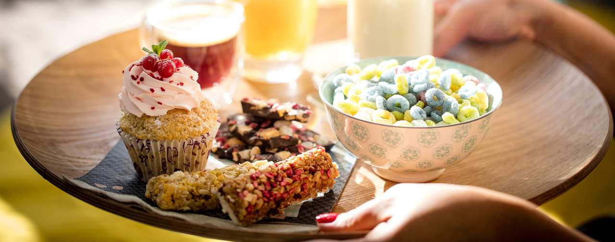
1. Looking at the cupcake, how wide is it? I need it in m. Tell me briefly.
Roughly 0.072 m.
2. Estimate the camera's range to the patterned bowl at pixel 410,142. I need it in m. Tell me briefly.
The depth is 0.485 m.
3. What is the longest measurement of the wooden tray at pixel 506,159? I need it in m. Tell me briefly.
Estimated 0.500 m.
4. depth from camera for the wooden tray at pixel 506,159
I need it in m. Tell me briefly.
I'd say 0.556 m.
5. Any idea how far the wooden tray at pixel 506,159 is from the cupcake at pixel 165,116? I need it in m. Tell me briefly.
Estimated: 0.261 m.
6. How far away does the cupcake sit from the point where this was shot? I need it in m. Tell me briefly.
I'd say 0.525 m.
